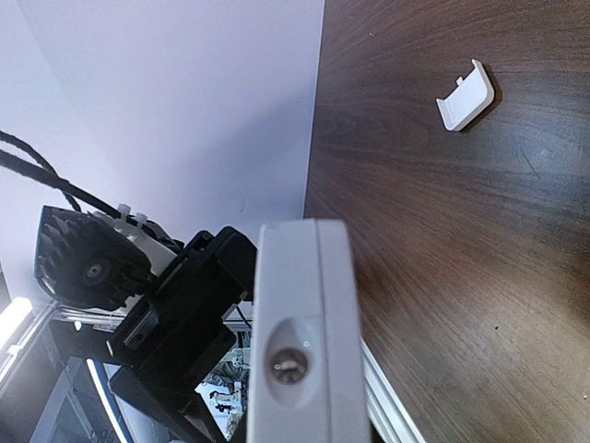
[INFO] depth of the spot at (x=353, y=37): 44 centimeters
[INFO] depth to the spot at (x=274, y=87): 67 centimeters
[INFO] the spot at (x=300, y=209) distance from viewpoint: 78 centimeters
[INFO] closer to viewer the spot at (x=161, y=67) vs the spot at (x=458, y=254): the spot at (x=458, y=254)
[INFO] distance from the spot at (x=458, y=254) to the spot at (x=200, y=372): 21 centimeters
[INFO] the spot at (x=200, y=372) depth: 18 centimeters
